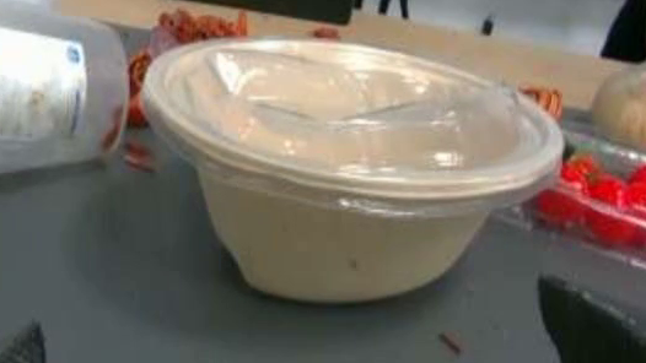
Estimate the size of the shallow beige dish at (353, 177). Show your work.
Real size: about 13.4 cm
Endpoints: (353, 45), (353, 301)
Apparent size = 301 - 45 = 256 px
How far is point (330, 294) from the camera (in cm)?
27.2
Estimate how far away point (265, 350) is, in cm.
25.5
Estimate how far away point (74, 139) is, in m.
0.318
